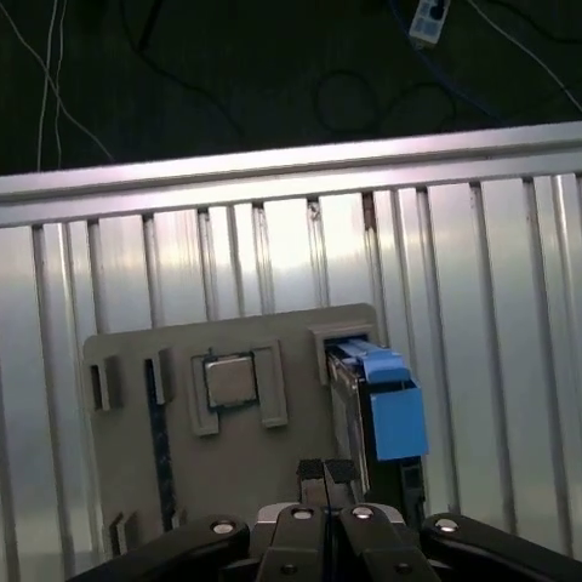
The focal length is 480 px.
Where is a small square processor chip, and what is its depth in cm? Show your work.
Pixel: (230, 378)
Endpoints: (227, 355), (233, 405)
Span in pixels = sqrt((233 - 227)**2 + (405 - 355)**2) = 50 px
Real span ~ 3.4 cm
Distance = focal length * real span / span in pixels = 480 * 3.4 / 50 = 32.6 cm
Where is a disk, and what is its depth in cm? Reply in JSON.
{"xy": [391, 406], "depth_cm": 18.8}
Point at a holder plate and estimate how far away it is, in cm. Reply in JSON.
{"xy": [223, 486], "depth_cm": 33.5}
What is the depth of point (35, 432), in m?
0.343
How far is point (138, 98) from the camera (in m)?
1.181
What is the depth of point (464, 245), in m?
0.352
